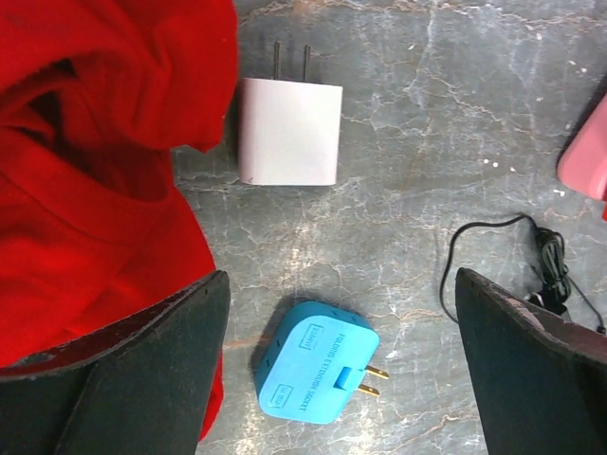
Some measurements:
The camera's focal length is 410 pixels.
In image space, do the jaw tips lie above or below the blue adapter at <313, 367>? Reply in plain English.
The jaw tips appear above the blue adapter at <313, 367> in the image.

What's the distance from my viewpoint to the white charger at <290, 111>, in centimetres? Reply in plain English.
Approximately 16.4 centimetres.

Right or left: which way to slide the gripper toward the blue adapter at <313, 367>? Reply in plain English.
Looks like left.

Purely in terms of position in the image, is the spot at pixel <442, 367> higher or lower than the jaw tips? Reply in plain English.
In the image, the spot at pixel <442, 367> appears lower than the jaw tips.

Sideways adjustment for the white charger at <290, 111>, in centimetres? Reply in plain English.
Around 2.0 centimetres left.

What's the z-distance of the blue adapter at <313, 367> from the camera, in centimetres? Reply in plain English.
It's 22.0 centimetres away.

